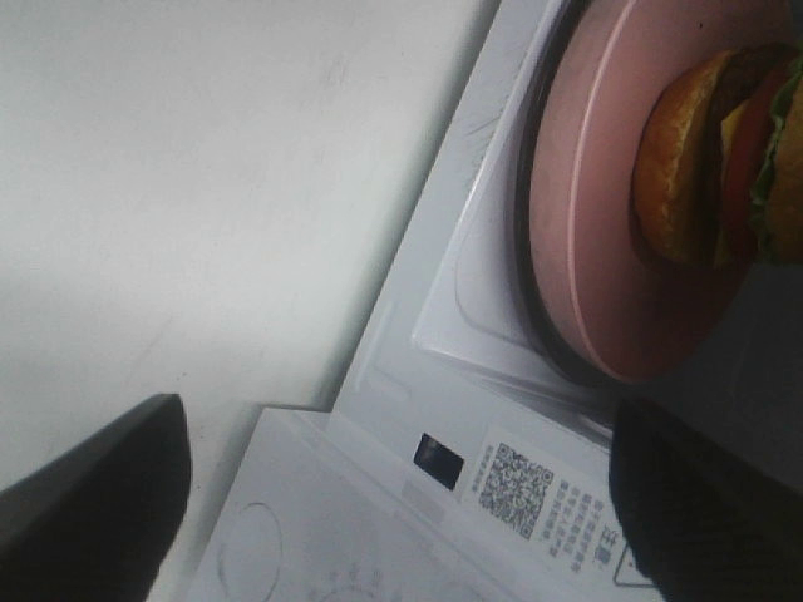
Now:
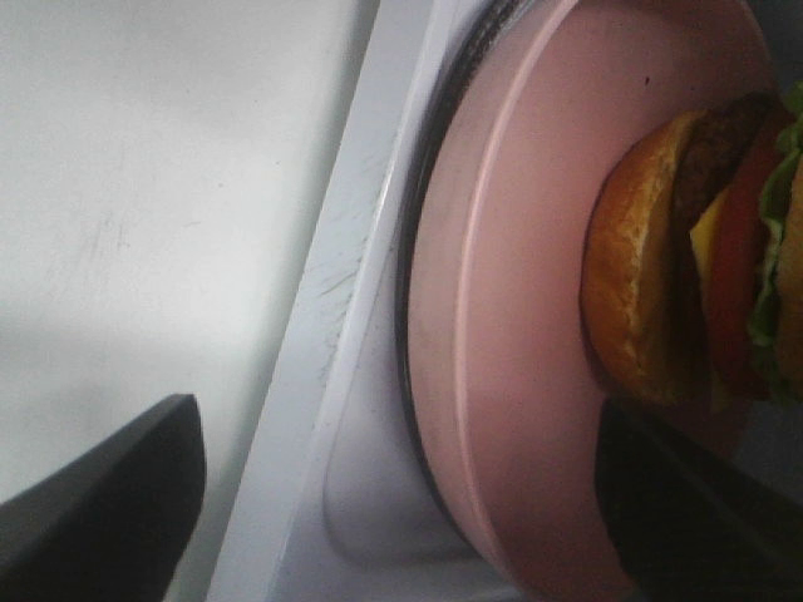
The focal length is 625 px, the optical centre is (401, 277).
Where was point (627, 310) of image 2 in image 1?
[668, 180]
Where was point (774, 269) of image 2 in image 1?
[774, 149]
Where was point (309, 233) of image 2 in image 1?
[448, 101]
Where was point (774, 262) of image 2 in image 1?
[775, 144]
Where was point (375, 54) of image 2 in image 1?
out of view
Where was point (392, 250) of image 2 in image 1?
[522, 107]
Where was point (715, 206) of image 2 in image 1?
[741, 107]
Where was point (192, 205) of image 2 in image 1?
[386, 62]
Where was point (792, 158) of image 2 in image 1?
[796, 77]
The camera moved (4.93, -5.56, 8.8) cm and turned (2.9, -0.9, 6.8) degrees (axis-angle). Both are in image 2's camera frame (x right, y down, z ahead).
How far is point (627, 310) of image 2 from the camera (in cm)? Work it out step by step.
Match in image 1: (668, 180)
Lens distortion: small
Without the rotation = (668, 180) rotated by (-2.9, 0.9, -6.8) degrees = (666, 180)
Shift in y = 180 - 310 = -130 px
Pixels from centre = 180 - 277 = -97 px
Depth = (focal length × move down - pixels from centre × move ahead) / shift = (625 × (-5.56) - (-97) × 8.8) / (-130) = (-3475 - (-853.6)) / (-130) = -2621.4 / (-130) = 20.2 cm
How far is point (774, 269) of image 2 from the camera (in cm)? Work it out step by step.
Match in image 1: (774, 149)
Lens distortion: small
Without the rotation = (774, 149) rotated by (-2.9, 0.9, -6.8) degrees = (767, 137)
Shift in y = 137 - 269 = -132 px
Pixels from centre = 137 - 277 = -140 px
Depth = (focal length × move down - pixels from centre × move ahead) / shift = (625 × (-5.56) - (-140) × 8.8) / (-132) = (-3475 - (-1232)) / (-132) = -2243 / (-132) = 17.0 cm
